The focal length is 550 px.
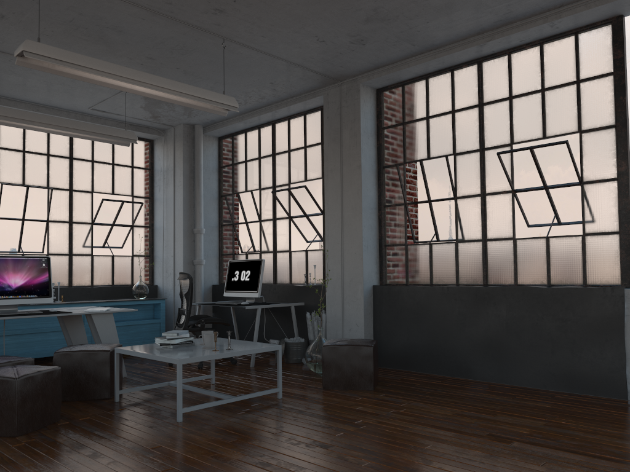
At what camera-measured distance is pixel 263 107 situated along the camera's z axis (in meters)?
7.25

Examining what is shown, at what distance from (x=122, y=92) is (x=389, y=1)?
3.59m

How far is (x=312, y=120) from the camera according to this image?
707 cm

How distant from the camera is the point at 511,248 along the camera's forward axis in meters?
5.19

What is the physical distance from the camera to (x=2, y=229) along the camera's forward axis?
700 cm

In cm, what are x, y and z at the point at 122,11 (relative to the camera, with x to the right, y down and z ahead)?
(-162, -201, 458)

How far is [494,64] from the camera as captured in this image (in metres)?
5.35

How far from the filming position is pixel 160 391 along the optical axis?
4.89m

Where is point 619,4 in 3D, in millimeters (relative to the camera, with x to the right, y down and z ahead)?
(2439, -1979, 4372)

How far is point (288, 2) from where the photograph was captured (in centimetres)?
446

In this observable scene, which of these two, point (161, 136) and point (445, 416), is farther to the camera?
point (161, 136)

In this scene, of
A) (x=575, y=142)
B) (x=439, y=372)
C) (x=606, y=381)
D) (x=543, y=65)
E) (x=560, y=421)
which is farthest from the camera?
(x=575, y=142)

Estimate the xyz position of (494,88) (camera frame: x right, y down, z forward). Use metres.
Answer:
(1.76, -1.59, 5.34)

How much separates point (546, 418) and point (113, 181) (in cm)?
662

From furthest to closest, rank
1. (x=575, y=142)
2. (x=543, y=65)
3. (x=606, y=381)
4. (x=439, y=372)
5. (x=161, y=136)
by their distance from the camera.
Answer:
(x=575, y=142)
(x=161, y=136)
(x=439, y=372)
(x=543, y=65)
(x=606, y=381)

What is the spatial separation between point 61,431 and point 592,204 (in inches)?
178

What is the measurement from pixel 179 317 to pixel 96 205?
32263 millimetres

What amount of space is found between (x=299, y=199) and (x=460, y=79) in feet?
7.90

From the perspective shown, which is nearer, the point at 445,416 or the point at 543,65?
the point at 445,416

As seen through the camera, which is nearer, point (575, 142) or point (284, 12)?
point (284, 12)

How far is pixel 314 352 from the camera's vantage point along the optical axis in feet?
18.3

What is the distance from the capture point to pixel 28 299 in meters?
5.31

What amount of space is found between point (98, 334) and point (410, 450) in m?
3.56
